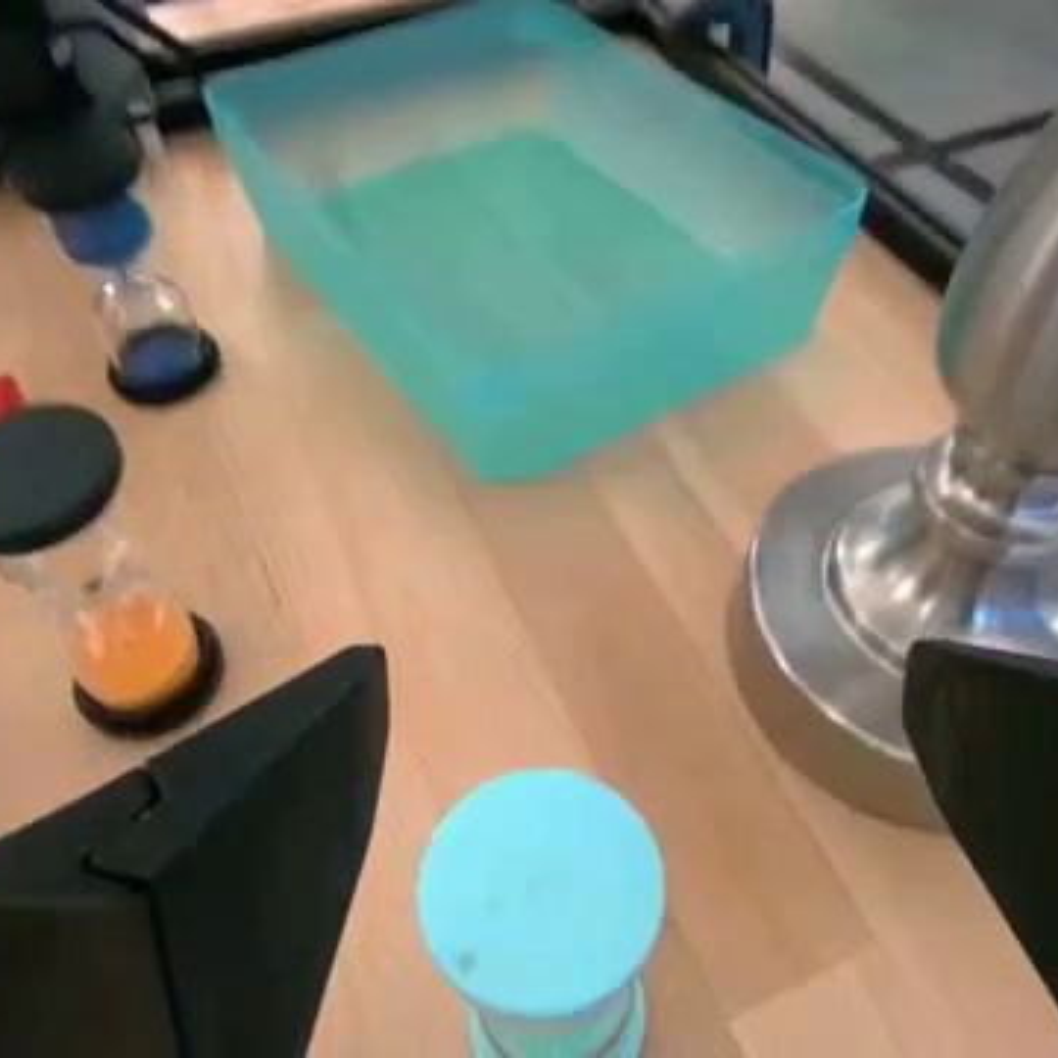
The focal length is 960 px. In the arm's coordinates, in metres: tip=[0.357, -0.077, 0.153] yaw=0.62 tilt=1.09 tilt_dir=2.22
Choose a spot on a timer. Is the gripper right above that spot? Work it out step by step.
Timer: at (548, 900)
Going straight down, the gripper lands at: (648, 915)
Offset right in the picture: about -0.017 m
Offset up in the picture: about 0.002 m
Picture right, in the arm's axes = (cos(yaw), sin(yaw)) = (cos(0.62), sin(0.62)) = (0.814, 0.581)
Picture up, in the arm's axes = (-sin(yaw), cos(yaw)) = (-0.581, 0.814)
Move = offset right * picture right + offset up * picture up = -0.017 * (0.814, 0.581) + 0.002 * (-0.581, 0.814) = (-0.015, -0.008) m
Target = tip + move = (0.357, -0.077) + (-0.015, -0.008) = (0.342, -0.085) m
Length of the move = sqrt((-0.015)^2 + (-0.008)^2) = 0.017 m
Lined up (within 0.02 m)? 0.017 < 0.02, so yes
